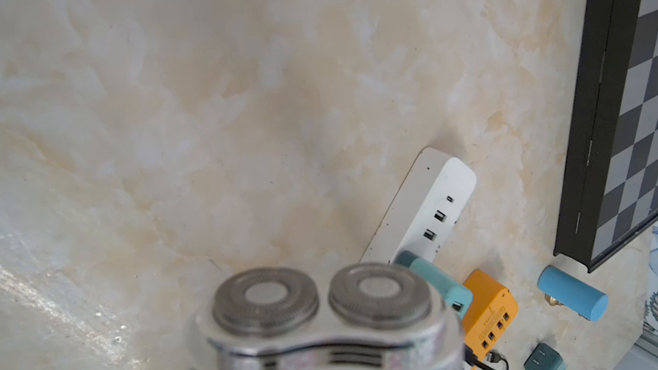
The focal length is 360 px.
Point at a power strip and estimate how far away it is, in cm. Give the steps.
Location: (439, 184)
Edges: (392, 200), (450, 231)
Size in pixels = √((450 − 392)² + (231 − 200)²) = 66 px
Physical size ≈ 4.6 cm
Depth = focal length × physical size ÷ size in pixels = 360 × 4.6 ÷ 66 = 25.1 cm
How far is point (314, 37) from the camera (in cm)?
19.0
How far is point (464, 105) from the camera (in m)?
0.260
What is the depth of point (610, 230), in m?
0.363
